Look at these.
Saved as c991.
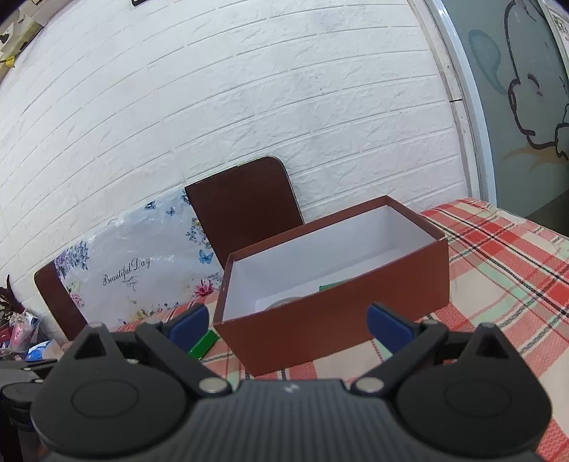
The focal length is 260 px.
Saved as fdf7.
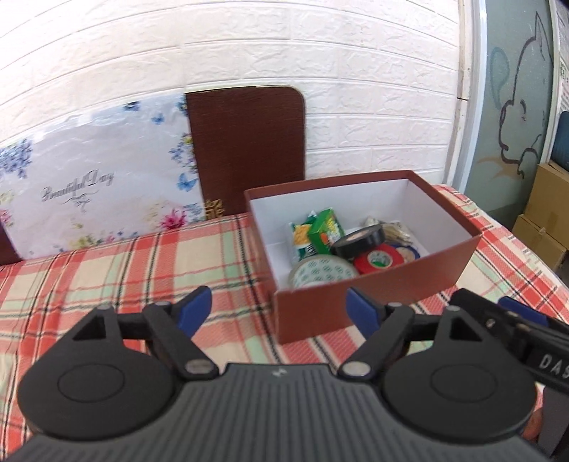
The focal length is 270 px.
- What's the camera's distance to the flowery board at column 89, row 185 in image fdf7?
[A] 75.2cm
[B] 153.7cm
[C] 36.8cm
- [C] 36.8cm
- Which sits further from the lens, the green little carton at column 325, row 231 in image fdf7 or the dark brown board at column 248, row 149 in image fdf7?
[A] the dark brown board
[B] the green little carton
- [A] the dark brown board
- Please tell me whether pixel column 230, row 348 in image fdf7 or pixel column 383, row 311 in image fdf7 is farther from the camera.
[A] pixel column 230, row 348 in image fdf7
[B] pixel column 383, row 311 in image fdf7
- [A] pixel column 230, row 348 in image fdf7
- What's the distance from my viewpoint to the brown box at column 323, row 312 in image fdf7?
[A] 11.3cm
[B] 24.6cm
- [B] 24.6cm
